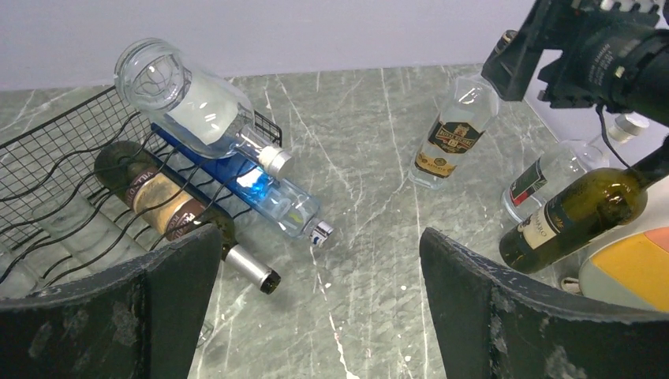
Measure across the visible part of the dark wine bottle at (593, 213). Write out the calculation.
Actual size ≈ 7.1 cm
Edge pixels: (576, 180), (603, 232)
Size in pixels = √((603 − 576)² + (232 − 180)²) = 59 px
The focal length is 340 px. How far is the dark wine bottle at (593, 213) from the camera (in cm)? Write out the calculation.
Depth = focal length × actual size / size in pixels = 340 × 7.1 / 59 = 40.9 cm
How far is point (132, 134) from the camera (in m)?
0.564
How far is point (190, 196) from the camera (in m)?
0.431
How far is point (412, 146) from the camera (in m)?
0.660
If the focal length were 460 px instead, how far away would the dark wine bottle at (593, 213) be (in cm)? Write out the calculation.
Depth = focal length × actual size / size in pixels = 460 × 7.1 / 59 = 55.4 cm
